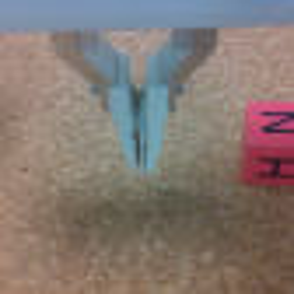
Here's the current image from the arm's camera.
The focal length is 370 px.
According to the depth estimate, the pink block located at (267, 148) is 19.4 centimeters from the camera.
